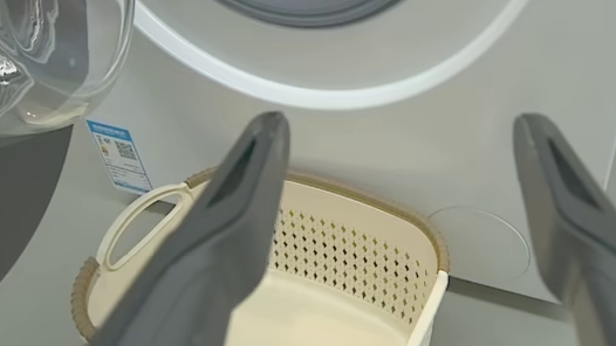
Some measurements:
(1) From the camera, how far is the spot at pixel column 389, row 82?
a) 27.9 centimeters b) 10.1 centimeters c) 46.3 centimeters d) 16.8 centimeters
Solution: c)
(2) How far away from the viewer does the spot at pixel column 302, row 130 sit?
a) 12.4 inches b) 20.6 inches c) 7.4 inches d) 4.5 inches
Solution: b)
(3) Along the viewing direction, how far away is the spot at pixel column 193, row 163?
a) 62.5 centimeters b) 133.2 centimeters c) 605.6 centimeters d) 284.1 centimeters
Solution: a)
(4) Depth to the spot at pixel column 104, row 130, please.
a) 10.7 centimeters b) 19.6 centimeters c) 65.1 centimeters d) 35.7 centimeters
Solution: c)
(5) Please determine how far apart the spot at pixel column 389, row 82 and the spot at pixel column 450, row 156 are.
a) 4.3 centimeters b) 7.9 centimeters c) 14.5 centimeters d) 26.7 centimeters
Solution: b)
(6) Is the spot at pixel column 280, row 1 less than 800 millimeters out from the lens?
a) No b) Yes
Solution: b)
